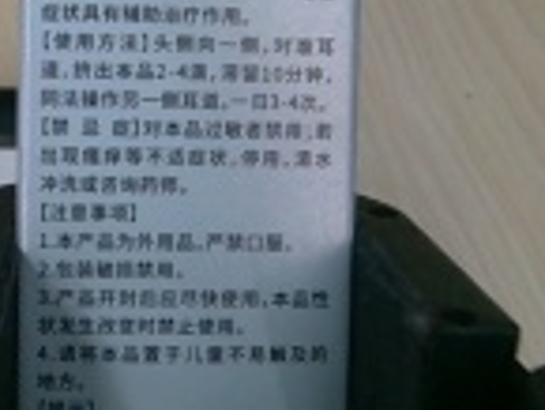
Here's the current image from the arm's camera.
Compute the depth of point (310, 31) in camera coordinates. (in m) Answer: I'd say 0.088 m.
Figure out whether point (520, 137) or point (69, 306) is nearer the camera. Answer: The nearer one is point (69, 306).
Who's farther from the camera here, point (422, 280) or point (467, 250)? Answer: point (467, 250)
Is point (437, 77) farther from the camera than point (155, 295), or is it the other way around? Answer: Point (437, 77) is the more distant one.
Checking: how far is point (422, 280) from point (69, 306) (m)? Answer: Somewhere around 0.034 m.
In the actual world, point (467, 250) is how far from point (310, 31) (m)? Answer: About 0.259 m, straight-line.
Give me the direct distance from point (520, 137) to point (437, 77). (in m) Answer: Roughly 0.039 m.
